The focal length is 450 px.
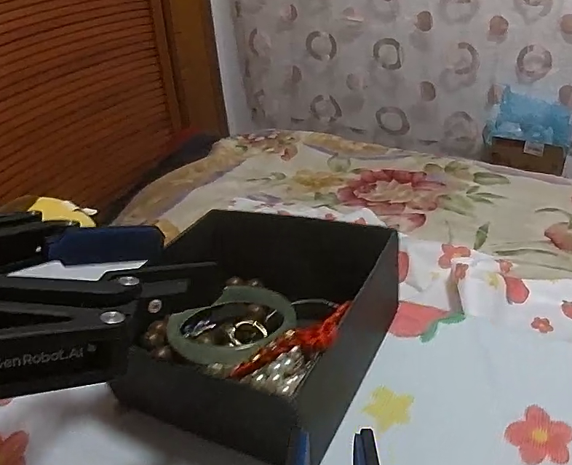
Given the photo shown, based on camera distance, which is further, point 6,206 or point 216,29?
point 216,29

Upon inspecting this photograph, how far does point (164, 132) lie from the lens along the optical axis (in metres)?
1.322

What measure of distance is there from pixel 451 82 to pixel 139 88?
130.4 cm

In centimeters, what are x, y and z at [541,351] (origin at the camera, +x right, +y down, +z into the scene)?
(14.3, 6.2, 21.6)

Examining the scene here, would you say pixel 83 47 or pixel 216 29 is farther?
pixel 216 29

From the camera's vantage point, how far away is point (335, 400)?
0.614 feet

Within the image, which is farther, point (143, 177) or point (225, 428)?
point (143, 177)

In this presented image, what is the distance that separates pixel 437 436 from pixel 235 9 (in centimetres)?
233.2

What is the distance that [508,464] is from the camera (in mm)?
161

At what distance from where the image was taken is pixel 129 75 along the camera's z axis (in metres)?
1.163

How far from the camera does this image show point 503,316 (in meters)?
0.597

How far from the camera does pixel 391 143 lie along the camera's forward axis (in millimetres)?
2089

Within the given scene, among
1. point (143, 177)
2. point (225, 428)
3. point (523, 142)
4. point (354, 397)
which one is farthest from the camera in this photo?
point (523, 142)

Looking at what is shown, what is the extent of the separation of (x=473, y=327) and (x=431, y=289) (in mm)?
451

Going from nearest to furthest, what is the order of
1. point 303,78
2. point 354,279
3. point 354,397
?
point 354,397 < point 354,279 < point 303,78

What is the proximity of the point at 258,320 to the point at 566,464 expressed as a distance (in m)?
0.185

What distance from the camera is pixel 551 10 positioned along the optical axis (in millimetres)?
1455

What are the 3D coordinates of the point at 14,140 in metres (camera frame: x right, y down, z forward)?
(-0.614, -0.243, 0.879)

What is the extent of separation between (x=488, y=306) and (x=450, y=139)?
1526mm

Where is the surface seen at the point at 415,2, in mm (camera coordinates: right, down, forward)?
(516, -1033, 1721)

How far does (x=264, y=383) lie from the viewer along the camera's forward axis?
197 mm

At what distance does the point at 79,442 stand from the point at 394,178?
1081 millimetres

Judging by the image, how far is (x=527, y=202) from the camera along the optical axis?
996mm
